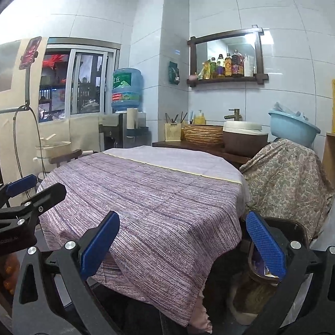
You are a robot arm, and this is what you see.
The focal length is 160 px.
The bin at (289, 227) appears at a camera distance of 17.3 inches.
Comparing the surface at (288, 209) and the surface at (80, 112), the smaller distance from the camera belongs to the surface at (288, 209).
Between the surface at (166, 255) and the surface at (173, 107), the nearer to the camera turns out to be the surface at (166, 255).
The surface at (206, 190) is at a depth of 16.2 inches.
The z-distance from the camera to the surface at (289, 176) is 23.8 inches.
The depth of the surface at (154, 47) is 43.8 inches.
